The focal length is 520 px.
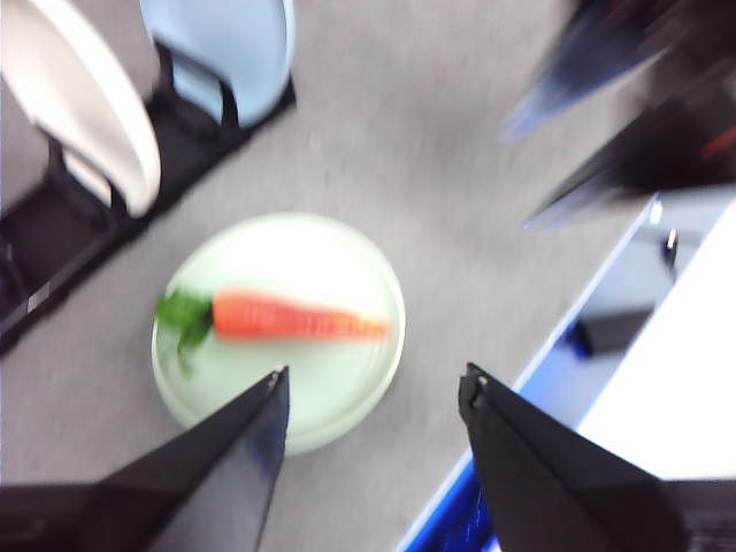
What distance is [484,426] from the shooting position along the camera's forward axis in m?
0.110

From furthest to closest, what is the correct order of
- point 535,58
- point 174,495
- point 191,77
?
point 535,58, point 191,77, point 174,495

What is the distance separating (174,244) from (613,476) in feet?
1.561

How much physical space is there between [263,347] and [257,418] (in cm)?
35.1

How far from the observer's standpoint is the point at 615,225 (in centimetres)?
48.9

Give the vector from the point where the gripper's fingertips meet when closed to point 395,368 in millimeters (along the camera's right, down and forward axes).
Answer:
(15, 45, 277)

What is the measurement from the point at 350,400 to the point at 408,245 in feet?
0.506

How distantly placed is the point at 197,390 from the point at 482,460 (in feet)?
1.189

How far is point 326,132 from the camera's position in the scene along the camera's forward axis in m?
0.549

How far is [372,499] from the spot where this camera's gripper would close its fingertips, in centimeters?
29.0

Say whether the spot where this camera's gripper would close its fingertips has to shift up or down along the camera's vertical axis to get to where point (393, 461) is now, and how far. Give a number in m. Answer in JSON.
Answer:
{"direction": "down", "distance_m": 0.115}

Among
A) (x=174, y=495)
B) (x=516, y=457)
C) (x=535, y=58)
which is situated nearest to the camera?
(x=174, y=495)

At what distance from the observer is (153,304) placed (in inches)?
18.32

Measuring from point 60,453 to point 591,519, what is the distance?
450mm

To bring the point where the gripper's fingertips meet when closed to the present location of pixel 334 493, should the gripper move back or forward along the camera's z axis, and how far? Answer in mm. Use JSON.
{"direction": "forward", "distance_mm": 258}

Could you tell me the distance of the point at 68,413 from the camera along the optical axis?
423 millimetres

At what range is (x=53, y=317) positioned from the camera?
0.462 metres

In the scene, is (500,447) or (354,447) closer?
(500,447)

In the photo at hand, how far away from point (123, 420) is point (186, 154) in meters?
0.263

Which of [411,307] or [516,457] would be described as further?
[411,307]

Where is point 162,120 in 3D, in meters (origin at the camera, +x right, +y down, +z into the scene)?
(-0.225, -0.165, 0.553)

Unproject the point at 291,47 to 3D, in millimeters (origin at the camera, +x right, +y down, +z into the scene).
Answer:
(-74, -200, 457)

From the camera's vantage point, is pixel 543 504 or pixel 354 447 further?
pixel 354 447

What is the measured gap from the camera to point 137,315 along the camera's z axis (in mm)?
461

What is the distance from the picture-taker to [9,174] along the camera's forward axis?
53.7cm

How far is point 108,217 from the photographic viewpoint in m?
0.482

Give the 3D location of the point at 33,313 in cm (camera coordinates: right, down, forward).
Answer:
(-29.2, 3.1, 44.7)
